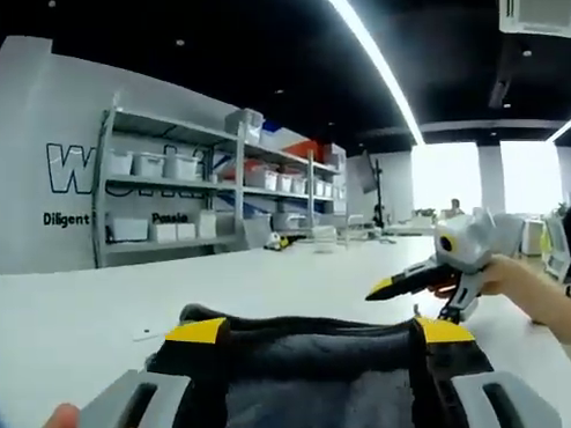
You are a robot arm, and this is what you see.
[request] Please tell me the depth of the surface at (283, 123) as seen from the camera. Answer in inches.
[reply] 170.4in
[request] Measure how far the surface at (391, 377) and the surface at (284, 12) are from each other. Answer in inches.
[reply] 99.9in
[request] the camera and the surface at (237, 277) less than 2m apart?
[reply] yes
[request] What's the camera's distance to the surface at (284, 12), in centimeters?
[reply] 170.7cm
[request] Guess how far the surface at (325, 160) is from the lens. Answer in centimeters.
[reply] 526.0cm
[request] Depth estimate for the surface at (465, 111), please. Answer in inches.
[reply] 137.0in
